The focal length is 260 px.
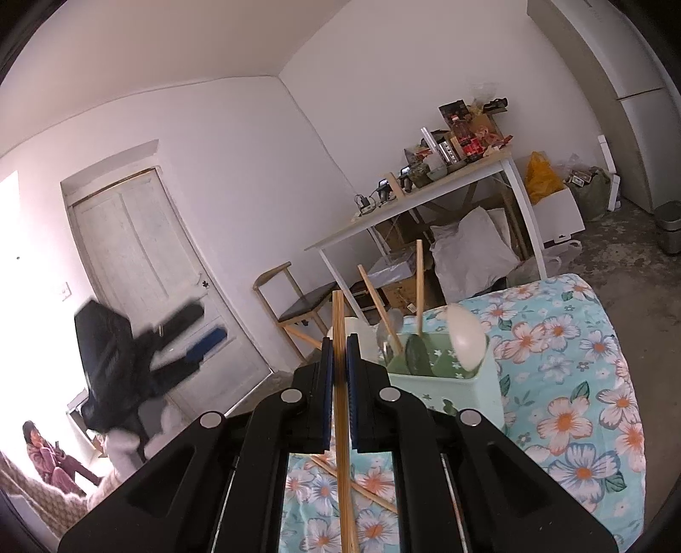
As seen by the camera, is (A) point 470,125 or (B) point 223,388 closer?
(A) point 470,125

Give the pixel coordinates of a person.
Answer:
[47, 458]

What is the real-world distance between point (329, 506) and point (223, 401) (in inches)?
70.28

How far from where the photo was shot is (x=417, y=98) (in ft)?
5.76

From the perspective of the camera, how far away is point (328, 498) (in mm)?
243

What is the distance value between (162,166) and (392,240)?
75.88 inches

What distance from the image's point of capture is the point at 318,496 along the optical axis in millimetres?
252

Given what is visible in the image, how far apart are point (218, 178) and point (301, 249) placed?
3.022 feet

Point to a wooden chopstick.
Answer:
(341, 426)

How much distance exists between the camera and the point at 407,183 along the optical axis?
141.7cm

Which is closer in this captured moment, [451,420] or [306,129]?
[451,420]

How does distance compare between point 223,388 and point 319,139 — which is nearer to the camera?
point 223,388

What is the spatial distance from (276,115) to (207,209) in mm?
1370

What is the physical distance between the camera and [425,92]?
1685mm

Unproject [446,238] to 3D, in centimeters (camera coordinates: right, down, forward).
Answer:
(62.9, -24.5, 141.1)

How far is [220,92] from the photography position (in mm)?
1912

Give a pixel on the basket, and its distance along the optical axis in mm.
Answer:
(450,391), 181 mm

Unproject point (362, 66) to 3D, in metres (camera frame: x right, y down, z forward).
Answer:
(0.241, -2.032, 1.848)

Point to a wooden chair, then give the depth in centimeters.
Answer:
(299,314), 160.2 centimeters

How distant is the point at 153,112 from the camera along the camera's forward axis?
1476 millimetres

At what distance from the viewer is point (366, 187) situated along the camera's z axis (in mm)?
2574

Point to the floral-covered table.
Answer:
[596, 383]
